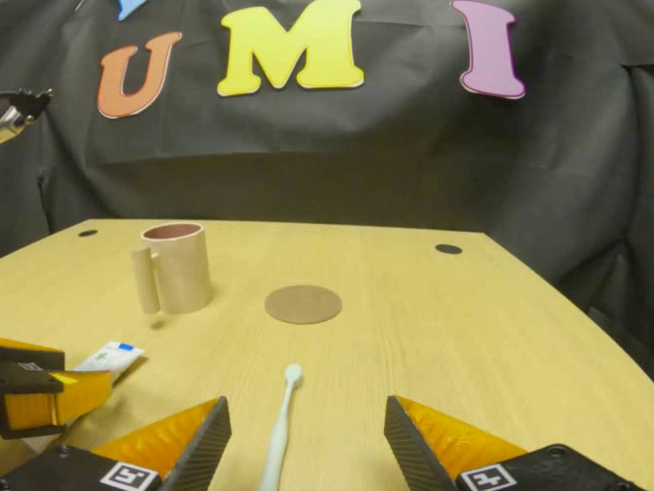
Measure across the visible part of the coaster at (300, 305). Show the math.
Actual span ~ 8.7 cm
Edges: (265, 304), (340, 304)
Span in pixels = 340 - 265 = 75 px
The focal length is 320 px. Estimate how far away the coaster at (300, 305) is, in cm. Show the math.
Distance from the camera = focal length * actual span / span in pixels = 320 * 8.7 / 75 = 37.1 cm
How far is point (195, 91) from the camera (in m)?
0.64
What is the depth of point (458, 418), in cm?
19.5
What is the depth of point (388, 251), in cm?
52.9
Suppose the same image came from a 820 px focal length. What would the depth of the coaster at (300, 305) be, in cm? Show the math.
Distance from the camera = focal length * actual span / span in pixels = 820 * 8.7 / 75 = 95.1 cm
